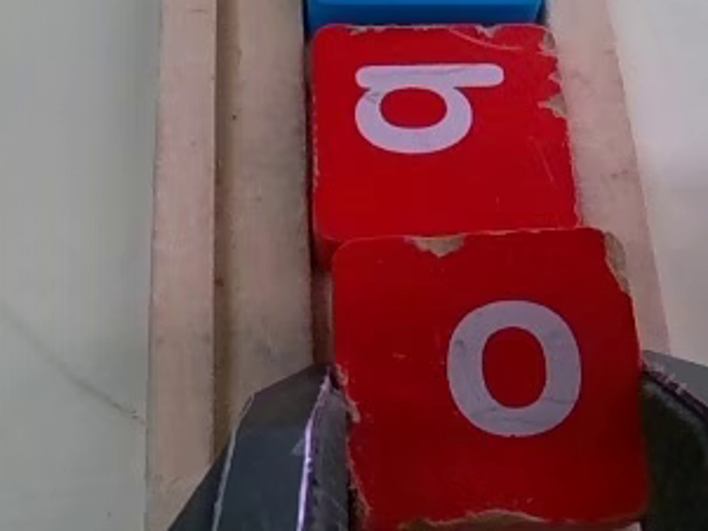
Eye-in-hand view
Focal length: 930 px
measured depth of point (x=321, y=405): 0.085 m
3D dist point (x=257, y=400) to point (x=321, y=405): 0.007 m
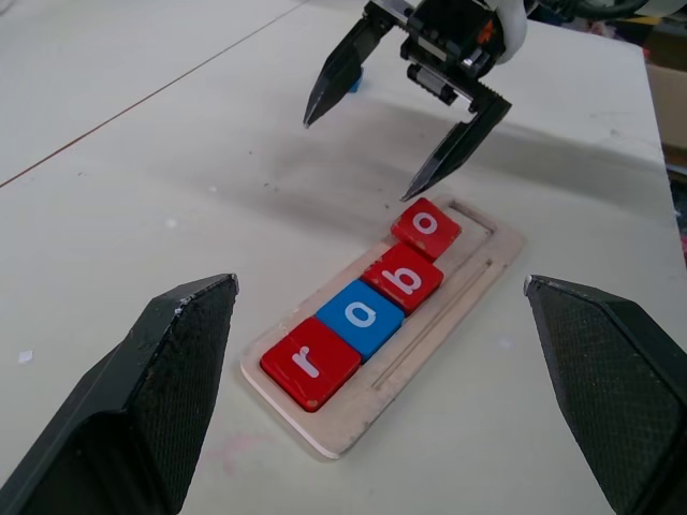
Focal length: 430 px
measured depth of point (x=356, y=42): 0.249 m
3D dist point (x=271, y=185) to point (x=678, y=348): 0.219 m
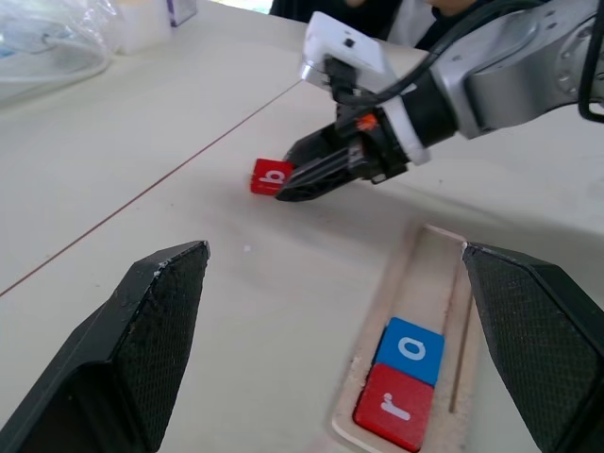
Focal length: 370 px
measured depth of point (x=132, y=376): 0.061 m
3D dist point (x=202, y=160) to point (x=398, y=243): 0.171 m
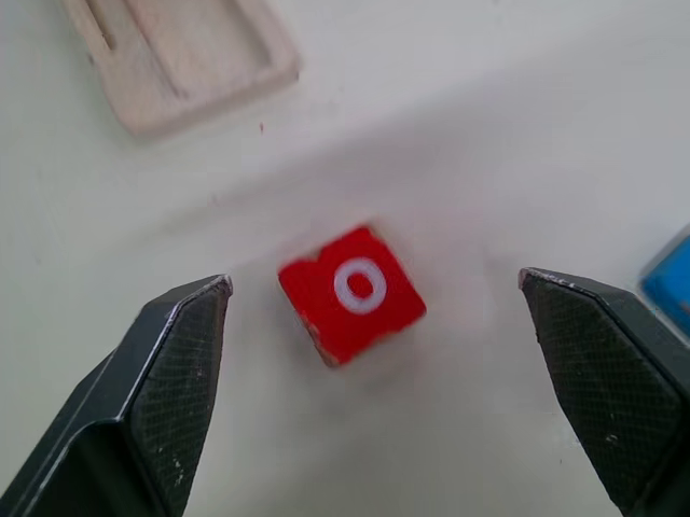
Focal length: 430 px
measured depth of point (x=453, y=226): 0.128 m
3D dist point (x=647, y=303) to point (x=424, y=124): 0.087 m
